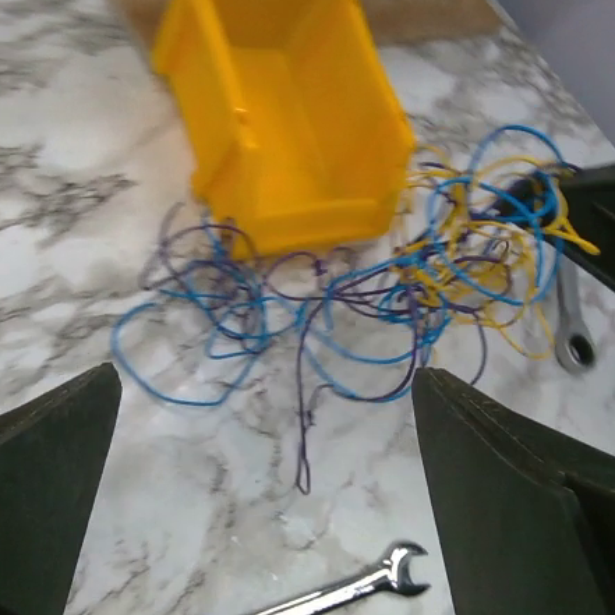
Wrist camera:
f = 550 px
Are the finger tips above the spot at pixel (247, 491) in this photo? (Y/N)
Y.
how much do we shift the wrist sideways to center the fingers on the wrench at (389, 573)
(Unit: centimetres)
6.0 centimetres to the right.
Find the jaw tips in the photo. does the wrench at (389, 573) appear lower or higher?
Lower.
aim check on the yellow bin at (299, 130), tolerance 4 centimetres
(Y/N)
N.
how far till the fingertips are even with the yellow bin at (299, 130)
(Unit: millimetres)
278 millimetres.
